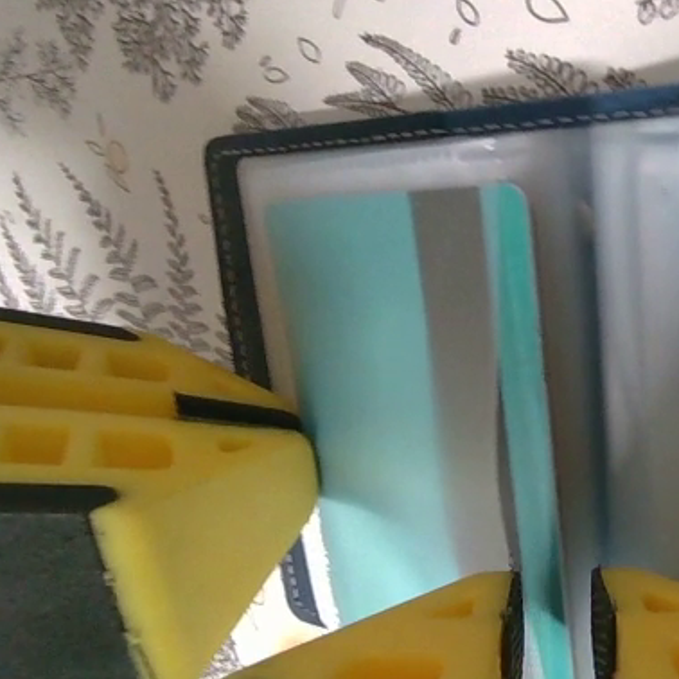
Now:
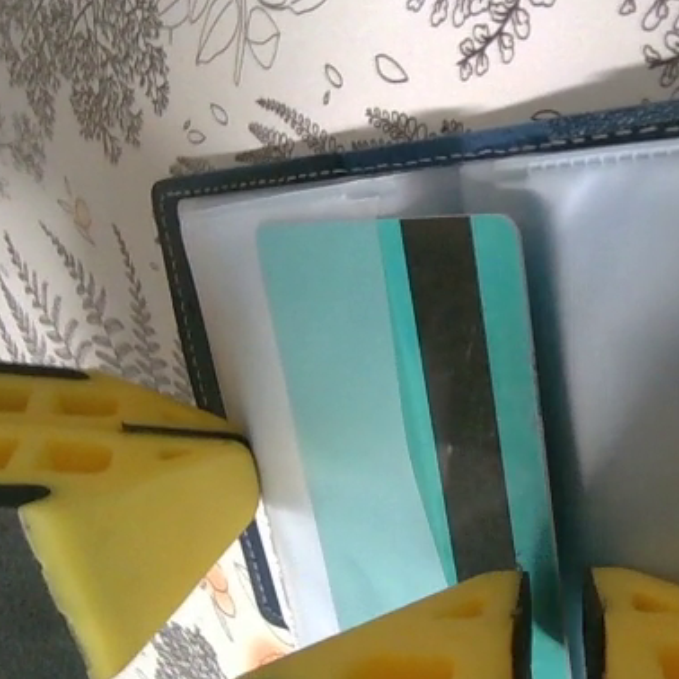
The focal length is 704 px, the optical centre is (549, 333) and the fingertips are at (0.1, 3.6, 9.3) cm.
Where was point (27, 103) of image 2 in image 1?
[58, 29]
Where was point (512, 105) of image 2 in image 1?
out of view
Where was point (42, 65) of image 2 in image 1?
out of view
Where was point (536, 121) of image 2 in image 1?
out of view
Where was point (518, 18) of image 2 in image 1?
out of view
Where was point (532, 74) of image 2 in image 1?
out of view
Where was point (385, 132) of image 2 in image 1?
[529, 78]
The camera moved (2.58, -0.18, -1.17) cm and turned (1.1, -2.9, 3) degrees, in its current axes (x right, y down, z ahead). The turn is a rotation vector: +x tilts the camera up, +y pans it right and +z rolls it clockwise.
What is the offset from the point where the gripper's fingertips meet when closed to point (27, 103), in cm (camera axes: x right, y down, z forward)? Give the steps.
Match in image 1: (58, 29)
Lens distortion: small
Without the rotation = (58, 29) rotated by (-1.1, 2.9, -3) degrees = (99, 79)
Parallax in x = 99 - 27 = 72 px
Pixels from centre = 99 - 549 = -450 px
Depth = (focal length * move right - pixels from centre * move ahead) / parallax = (704 * 2.58 - (-450) * (-1.17)) / 72 = (1816.32 - 526.5) / 72 = 1289.82 / 72 = 17.9 cm
Right of the camera: about -13.5 cm
Down from the camera: about -5.9 cm
From the fingertips = (right, down, depth) - fingertips = (-13.5, -5.9, 17.9) - (0.1, 3.6, 9.3) = (-13.6, -9.5, 8.6) cm
If I closed now, would that point be between the fingertips? no
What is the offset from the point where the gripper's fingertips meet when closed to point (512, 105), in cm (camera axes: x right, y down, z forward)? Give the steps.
Match in image 1: out of view, so can't triangulate
Estimated depth: about 9.4 cm
Right of the camera = (x - centre x) * depth / focal length = (512 - 549) * 9.4 / 704 = -0.5 cm
Down from the camera = (y - centre y) * depth / focal length = (105 - 333) * 9.4 / 704 = -3.0 cm
From the fingertips = (right, down, depth) - fingertips = (-0.5, -3.0, 9.4) - (0.1, 3.6, 9.3) = (-0.6, -6.6, 0.1) cm
If I closed now, would that point be between the fingertips? no
